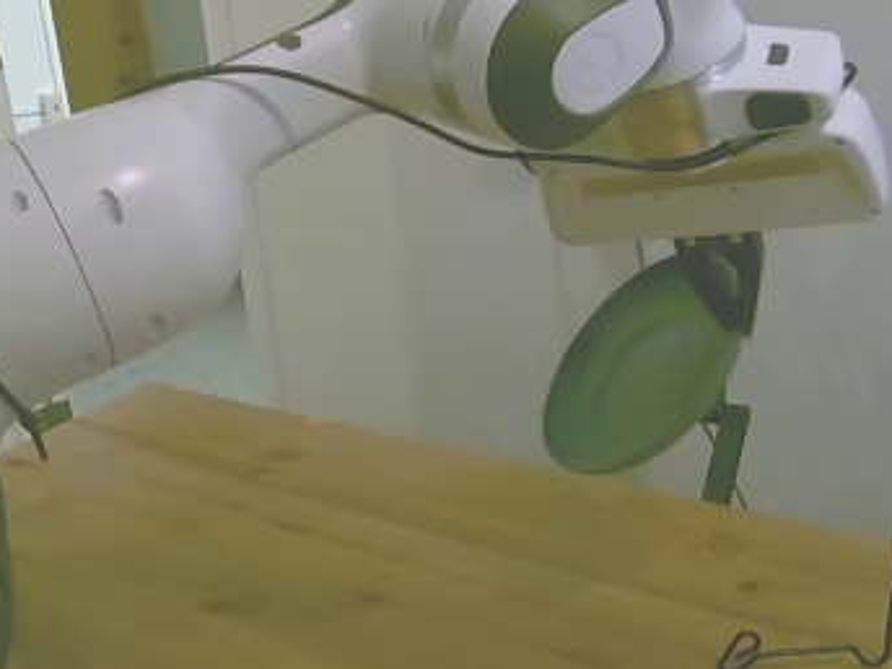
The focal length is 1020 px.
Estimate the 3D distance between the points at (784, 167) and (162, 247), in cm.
37.2
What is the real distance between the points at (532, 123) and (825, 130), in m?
0.174
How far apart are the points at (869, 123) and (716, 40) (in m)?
0.094
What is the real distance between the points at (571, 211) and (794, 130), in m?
0.146
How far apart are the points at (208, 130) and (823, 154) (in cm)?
34.6
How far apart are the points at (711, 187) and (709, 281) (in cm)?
8.1
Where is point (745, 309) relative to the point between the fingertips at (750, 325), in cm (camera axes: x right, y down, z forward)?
-1.2, -1.1, -2.0
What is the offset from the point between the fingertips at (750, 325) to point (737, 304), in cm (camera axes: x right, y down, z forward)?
-1.7, -1.5, -2.1
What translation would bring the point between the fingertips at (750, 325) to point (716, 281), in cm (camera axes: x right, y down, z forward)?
-3.3, -3.0, -2.6
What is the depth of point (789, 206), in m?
0.587
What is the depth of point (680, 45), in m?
0.526
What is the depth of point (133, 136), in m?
0.417
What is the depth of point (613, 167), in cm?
61.9
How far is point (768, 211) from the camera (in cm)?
59.5
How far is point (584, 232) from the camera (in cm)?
66.1
